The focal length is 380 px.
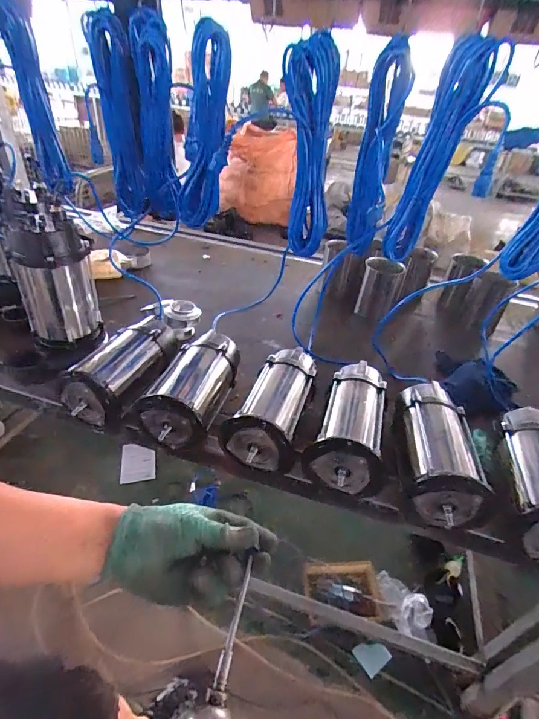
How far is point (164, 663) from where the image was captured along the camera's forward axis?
1103 mm

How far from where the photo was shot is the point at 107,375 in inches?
29.58

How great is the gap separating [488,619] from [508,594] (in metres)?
0.123

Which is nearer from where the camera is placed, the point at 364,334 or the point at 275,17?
the point at 275,17

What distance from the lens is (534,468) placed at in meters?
0.656

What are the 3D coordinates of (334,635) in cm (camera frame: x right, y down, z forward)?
(20.9, 89.0, 121.3)

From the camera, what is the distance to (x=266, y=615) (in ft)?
4.014

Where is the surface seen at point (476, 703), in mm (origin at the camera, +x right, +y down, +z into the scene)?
(566, 941, 1030)

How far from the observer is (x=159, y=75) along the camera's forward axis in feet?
2.427

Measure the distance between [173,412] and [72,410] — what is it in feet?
0.703

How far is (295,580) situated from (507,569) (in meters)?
0.844

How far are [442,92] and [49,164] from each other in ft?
3.625

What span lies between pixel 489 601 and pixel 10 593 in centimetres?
164.5

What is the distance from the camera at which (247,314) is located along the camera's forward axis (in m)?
1.080

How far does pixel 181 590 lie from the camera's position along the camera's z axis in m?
0.353

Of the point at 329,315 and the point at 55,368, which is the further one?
the point at 329,315

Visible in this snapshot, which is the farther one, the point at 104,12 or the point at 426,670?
the point at 426,670

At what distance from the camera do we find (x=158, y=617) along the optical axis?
3.964ft

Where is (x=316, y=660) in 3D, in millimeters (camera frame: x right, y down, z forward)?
(149, 947, 1186)

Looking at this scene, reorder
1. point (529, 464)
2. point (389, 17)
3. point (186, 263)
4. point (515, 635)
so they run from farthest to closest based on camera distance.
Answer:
point (186, 263), point (515, 635), point (389, 17), point (529, 464)

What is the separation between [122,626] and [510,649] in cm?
109.6

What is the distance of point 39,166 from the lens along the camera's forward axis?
3.775ft

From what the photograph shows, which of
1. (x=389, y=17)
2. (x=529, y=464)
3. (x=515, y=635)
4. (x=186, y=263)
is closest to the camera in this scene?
(x=529, y=464)
